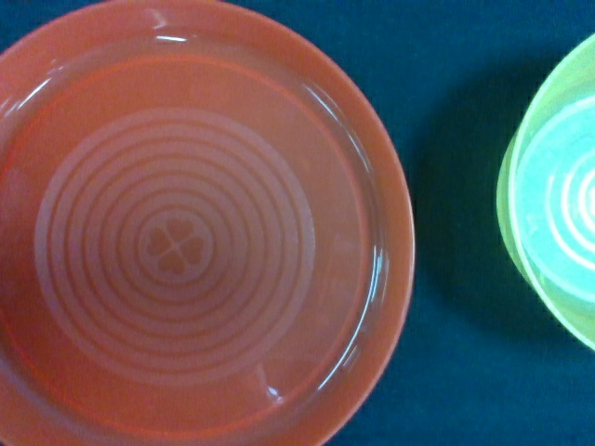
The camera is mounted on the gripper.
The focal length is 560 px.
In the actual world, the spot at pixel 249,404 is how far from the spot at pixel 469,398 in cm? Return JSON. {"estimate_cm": 8.8}
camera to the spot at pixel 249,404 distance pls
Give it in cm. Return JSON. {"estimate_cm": 22.6}
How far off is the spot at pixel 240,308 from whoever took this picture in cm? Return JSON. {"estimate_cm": 22.8}
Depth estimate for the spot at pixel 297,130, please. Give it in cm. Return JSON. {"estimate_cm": 22.8}
